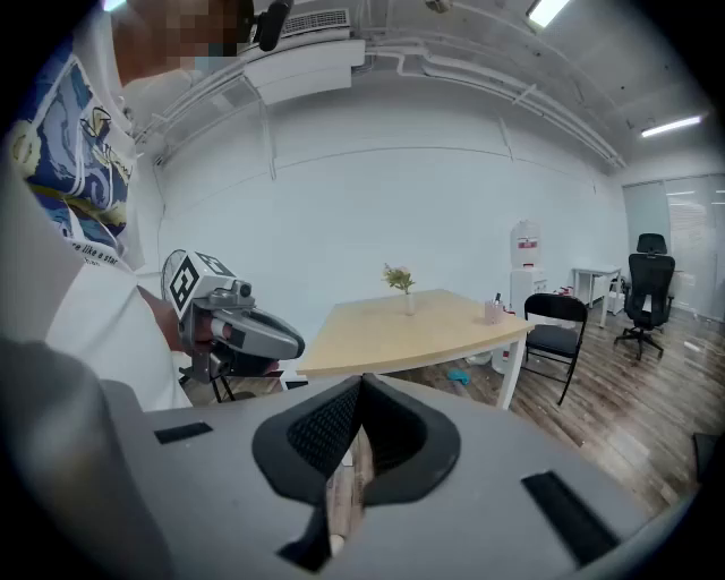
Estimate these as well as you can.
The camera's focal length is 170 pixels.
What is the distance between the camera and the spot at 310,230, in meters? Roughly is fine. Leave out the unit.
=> 1.5
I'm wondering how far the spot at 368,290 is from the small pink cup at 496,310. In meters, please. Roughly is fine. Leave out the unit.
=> 1.1
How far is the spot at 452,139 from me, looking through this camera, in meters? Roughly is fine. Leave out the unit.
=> 1.3
